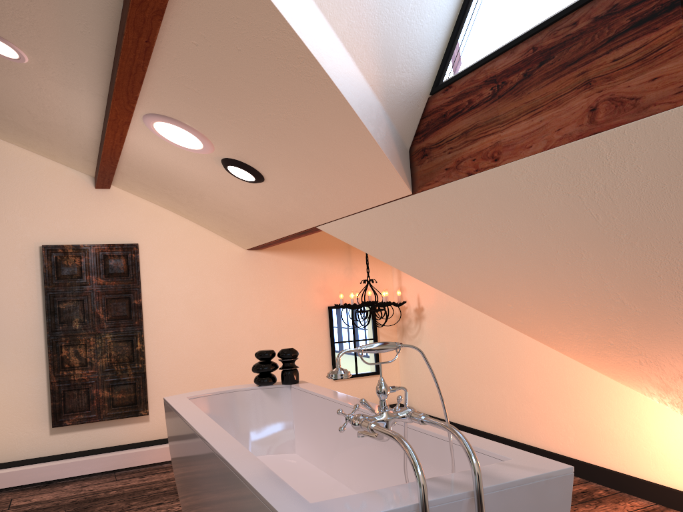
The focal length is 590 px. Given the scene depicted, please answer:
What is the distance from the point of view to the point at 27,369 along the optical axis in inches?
163

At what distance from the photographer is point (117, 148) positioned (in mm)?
3285

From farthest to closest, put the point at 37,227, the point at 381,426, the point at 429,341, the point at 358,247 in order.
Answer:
the point at 429,341, the point at 37,227, the point at 358,247, the point at 381,426

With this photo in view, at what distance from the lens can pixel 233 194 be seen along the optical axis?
350cm

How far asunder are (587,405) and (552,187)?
2002 mm

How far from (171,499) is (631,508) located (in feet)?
8.33

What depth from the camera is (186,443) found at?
2589mm

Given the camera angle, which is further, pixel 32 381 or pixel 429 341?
pixel 429 341

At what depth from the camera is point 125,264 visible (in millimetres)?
4360

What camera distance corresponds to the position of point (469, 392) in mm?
4429

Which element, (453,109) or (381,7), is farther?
(453,109)

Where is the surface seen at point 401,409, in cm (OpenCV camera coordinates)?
(17, 38, 173)

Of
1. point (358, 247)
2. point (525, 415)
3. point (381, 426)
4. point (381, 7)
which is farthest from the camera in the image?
point (525, 415)

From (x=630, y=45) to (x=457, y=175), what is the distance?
0.77m

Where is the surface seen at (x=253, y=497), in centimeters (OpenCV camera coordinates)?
(-24, 60, 161)

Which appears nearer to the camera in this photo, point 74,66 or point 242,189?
point 74,66

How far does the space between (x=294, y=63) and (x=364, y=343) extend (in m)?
3.57

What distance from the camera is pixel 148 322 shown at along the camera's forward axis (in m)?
4.47

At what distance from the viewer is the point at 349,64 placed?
6.65 feet

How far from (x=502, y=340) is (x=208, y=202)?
2.19 metres

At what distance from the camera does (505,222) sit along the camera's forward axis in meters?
2.14

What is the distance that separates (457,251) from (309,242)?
8.68ft

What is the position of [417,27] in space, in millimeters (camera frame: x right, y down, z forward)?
(268, -893, 2095)
